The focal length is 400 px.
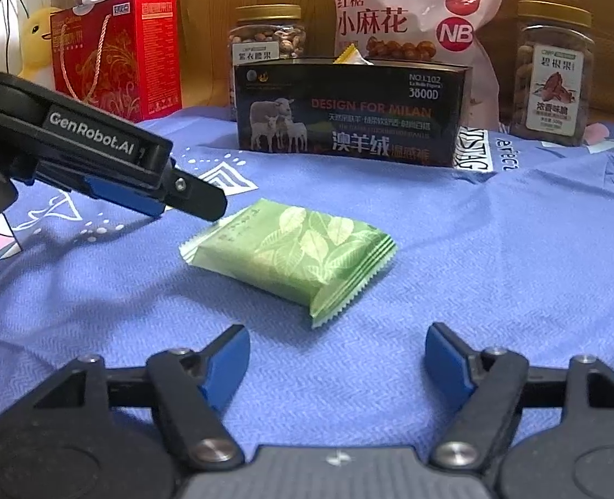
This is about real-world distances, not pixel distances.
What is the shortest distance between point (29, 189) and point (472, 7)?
0.503 meters

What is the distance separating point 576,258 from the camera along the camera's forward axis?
0.626 feet

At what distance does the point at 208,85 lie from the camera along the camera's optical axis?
1.991 ft

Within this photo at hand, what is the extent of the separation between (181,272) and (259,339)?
2.64 inches

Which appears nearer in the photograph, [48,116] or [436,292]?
[48,116]

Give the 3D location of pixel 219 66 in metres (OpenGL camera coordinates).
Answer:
(-0.141, 0.285, -0.588)

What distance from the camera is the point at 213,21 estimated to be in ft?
1.820

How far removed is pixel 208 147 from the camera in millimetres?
386

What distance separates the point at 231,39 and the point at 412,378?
1.568ft

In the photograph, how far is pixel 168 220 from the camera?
0.256 metres

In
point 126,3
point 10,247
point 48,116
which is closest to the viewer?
point 48,116

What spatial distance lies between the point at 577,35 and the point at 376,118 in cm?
26.2

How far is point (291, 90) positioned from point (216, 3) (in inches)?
13.49

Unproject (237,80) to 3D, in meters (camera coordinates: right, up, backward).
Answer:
(-0.065, 0.155, -0.350)

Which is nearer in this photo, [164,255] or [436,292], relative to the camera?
[436,292]

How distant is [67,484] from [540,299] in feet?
0.624

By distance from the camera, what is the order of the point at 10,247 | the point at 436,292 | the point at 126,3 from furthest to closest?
the point at 126,3 > the point at 10,247 > the point at 436,292

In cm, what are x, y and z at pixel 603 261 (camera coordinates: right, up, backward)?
(16.7, -0.9, -18.7)

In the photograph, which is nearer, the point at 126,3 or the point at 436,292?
the point at 436,292

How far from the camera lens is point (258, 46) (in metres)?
0.461

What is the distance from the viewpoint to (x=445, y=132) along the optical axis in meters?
0.292

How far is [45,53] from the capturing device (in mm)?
526

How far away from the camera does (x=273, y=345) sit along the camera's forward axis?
16.0 cm
